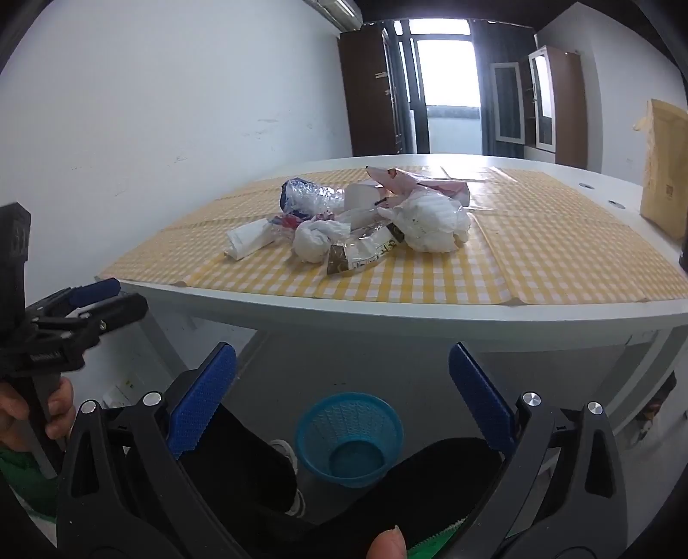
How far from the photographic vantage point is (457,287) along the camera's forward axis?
24.2 cm

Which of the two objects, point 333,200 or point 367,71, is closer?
point 333,200

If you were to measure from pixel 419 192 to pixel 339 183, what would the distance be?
1.495 ft

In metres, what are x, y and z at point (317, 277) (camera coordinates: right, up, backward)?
(-0.026, -0.005, -0.292)

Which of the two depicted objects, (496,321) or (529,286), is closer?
(496,321)

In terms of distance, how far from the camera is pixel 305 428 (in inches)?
24.45

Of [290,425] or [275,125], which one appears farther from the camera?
[275,125]

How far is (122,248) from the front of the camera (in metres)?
0.56

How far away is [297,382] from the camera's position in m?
1.02

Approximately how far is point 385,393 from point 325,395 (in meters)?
0.23

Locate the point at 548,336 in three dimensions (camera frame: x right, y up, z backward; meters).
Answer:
(0.191, -0.059, -0.184)

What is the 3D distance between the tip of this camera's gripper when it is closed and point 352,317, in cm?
10.6

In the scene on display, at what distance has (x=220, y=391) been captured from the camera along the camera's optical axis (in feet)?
0.31

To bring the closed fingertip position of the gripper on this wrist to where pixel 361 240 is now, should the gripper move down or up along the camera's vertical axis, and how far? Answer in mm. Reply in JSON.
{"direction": "up", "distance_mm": 74}

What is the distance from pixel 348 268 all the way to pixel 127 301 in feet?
0.70

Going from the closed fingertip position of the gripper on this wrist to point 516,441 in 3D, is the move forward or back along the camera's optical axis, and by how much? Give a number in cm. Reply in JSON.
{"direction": "back", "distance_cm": 7.4}

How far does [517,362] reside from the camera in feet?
2.93

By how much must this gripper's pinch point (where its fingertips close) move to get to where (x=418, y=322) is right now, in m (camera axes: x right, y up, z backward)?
(0.065, -0.006, -0.087)

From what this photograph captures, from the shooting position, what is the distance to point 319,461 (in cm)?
66.3

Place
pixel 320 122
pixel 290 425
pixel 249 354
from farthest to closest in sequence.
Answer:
pixel 320 122, pixel 249 354, pixel 290 425

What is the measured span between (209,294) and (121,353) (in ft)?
1.94

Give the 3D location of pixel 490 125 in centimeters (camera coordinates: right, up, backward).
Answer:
(188.0, 185.4, -255.9)

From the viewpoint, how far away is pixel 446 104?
112.93 inches

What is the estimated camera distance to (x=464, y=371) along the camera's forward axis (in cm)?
9.8

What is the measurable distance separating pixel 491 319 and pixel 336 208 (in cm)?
27.2

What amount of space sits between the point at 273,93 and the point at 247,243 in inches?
49.24

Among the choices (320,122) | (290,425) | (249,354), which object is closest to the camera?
(290,425)
